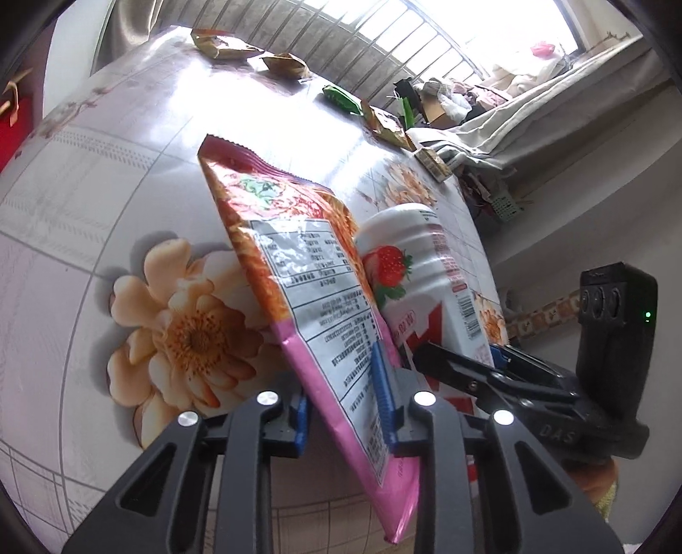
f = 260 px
how much behind pixel (239, 436) is pixel (135, 175) ~6.0 centimetres.
Does pixel (285, 328) lie farther from the camera than pixel (531, 350)? Nope.
Determine whether pixel (462, 86) is located at a distance greater than 200 centimetres from the camera. Nope.
How do pixel (518, 254) and pixel (330, 469) compare, which is closer to the camera? Pixel (330, 469).
Quick check: how far is pixel (135, 175) from pixel (285, 328)? ~14.8 centimetres.
